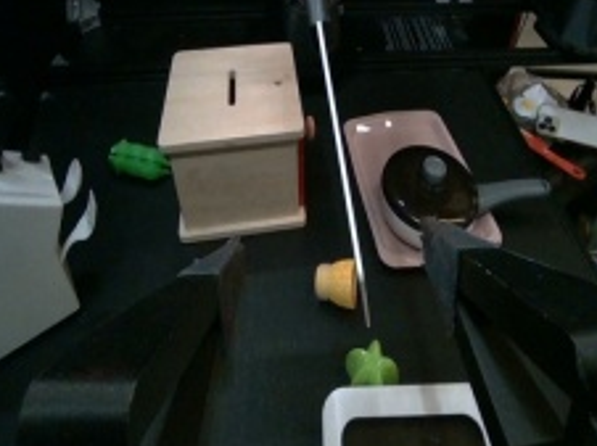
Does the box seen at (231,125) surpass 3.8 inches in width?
yes

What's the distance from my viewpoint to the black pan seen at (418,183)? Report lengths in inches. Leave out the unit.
17.7

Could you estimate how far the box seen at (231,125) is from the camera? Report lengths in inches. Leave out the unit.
16.1

